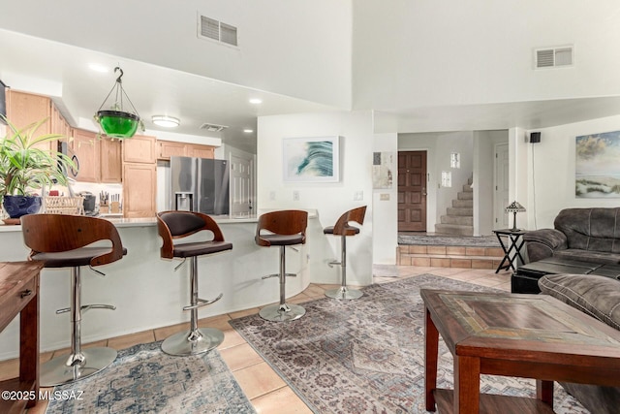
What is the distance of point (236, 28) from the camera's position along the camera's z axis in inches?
111

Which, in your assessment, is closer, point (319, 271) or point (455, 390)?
point (455, 390)

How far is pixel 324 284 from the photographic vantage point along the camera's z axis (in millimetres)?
3889

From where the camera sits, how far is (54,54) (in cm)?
227

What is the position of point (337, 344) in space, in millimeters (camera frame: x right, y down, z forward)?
(210, 1047, 2215)

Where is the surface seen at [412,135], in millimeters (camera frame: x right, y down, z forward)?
(2549, -1788, 7258)

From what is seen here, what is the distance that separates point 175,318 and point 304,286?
152 cm

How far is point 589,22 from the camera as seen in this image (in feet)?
11.1

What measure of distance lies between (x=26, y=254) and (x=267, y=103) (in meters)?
2.56

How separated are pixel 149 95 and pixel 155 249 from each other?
177 cm

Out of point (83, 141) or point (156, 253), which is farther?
point (83, 141)

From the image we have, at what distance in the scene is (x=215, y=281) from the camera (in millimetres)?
2803

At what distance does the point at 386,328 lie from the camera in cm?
250

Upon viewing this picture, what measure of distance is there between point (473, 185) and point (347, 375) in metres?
6.02

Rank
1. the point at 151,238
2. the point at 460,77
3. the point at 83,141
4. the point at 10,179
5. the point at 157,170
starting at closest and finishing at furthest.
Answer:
the point at 10,179
the point at 151,238
the point at 460,77
the point at 83,141
the point at 157,170

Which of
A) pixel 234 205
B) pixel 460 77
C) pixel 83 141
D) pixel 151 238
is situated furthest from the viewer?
pixel 234 205

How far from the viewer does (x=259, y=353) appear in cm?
212

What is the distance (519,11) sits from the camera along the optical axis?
11.4 ft

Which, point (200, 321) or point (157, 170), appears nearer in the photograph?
point (200, 321)

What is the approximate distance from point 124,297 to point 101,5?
227cm

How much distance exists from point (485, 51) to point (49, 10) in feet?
14.1

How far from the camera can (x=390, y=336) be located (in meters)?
2.35

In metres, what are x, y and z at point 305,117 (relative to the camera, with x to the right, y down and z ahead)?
(-0.06, -1.20, 3.91)
